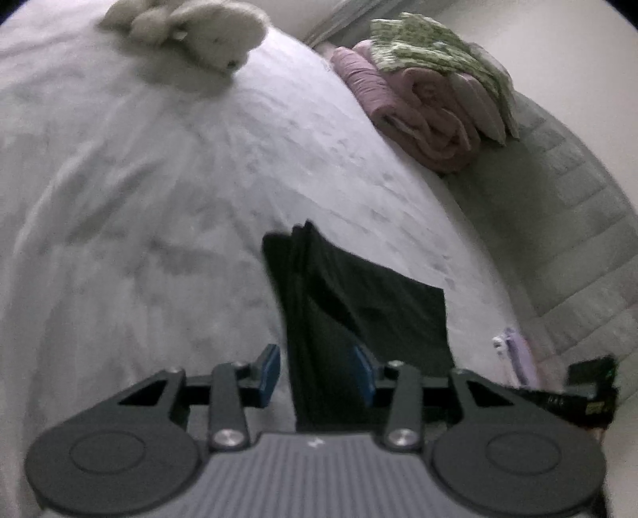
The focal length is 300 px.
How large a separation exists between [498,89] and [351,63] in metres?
0.59

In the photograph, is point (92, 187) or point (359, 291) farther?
point (359, 291)

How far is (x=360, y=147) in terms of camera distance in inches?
22.98

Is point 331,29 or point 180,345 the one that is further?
point 331,29

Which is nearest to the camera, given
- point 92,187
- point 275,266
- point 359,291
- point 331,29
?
point 92,187

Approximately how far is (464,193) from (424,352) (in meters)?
1.02

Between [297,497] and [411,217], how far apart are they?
56.3 cm

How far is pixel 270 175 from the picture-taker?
0.30m

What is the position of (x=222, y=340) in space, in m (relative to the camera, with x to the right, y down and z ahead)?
(-0.055, 0.035, 0.168)

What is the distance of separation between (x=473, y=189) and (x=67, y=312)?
1.26 metres

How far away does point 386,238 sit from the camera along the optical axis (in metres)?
0.41

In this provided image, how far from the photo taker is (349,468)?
48mm

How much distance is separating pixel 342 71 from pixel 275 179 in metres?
1.05

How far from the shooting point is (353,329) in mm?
221

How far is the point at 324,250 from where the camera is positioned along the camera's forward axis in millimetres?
237

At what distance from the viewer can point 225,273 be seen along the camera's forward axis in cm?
19.5

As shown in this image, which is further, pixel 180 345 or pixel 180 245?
pixel 180 245

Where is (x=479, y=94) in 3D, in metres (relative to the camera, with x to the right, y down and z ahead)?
(0.570, -0.654, 0.777)

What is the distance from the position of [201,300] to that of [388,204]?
1.337 ft

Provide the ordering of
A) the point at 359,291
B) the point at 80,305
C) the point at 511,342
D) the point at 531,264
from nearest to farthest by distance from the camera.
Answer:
the point at 80,305
the point at 359,291
the point at 511,342
the point at 531,264

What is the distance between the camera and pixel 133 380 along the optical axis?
0.12 m

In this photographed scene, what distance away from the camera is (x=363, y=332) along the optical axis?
8.91 inches

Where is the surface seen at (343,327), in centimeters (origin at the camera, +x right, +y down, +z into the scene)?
(2.0, 3.3, 21.6)
